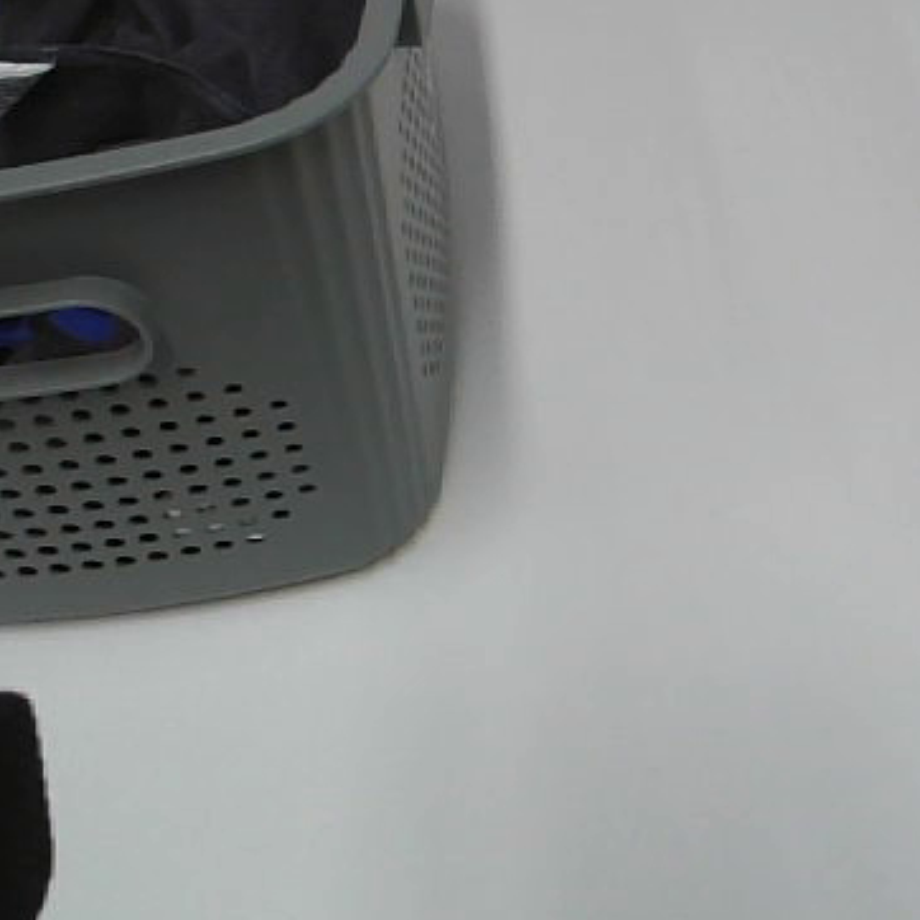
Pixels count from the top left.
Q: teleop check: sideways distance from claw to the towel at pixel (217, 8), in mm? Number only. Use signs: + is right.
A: -121
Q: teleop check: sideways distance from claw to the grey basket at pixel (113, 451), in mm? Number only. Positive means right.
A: -118
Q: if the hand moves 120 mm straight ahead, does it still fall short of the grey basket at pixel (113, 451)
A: Yes.
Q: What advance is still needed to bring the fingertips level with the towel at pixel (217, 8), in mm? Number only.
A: 424
